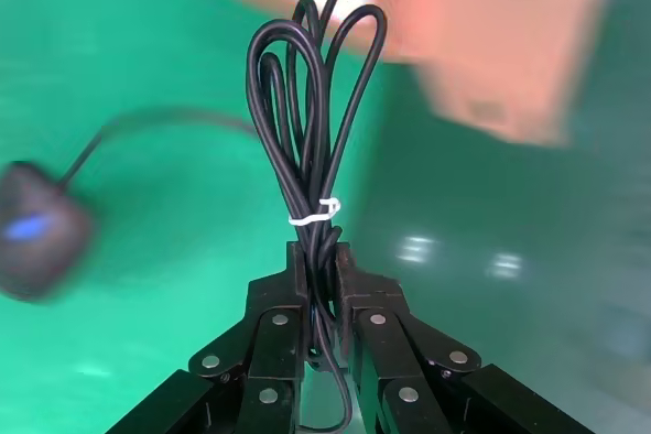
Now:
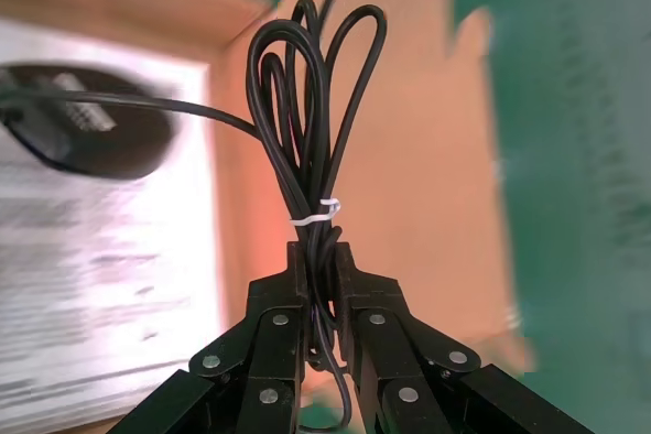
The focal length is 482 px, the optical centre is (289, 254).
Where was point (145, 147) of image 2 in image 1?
out of view
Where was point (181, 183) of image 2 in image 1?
out of view
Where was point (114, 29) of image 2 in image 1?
out of view
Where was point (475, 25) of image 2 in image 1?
out of view
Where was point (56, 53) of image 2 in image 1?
out of view
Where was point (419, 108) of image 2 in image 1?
out of view
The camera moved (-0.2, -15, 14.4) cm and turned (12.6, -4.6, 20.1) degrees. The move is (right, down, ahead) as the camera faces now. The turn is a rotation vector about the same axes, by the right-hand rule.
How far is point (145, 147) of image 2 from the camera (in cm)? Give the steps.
Match in image 1: out of view, so can't triangulate
Depth by eye ≈ 28.5 cm
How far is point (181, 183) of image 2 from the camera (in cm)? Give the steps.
Match in image 1: out of view, so can't triangulate
Depth by eye ≈ 30.3 cm
